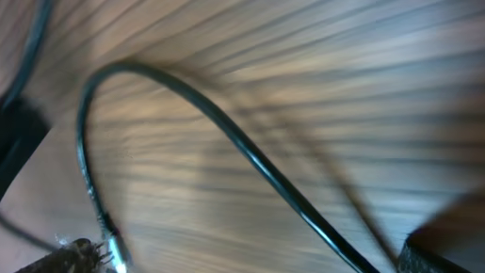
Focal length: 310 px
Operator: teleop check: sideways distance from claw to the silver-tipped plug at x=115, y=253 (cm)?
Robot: Left by 9.8 centimetres
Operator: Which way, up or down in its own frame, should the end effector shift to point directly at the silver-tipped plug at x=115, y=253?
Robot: Down
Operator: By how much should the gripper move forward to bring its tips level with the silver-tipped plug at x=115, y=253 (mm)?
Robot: 92 millimetres
